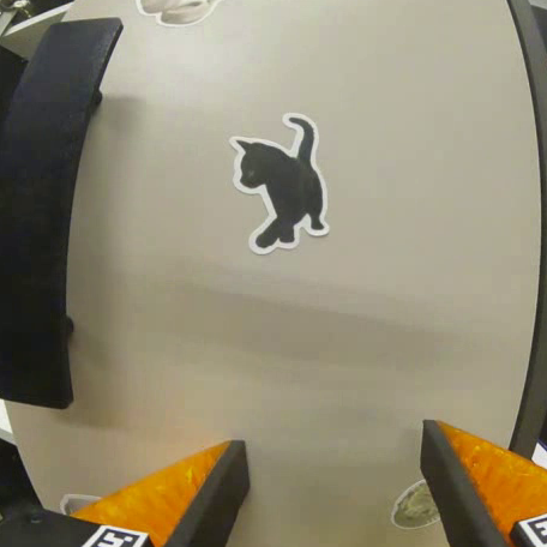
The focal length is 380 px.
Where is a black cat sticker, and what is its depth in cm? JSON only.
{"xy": [281, 184], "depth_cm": 14.0}
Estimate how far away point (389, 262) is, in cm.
15.0
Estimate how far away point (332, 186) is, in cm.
14.4
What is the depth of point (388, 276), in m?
0.151
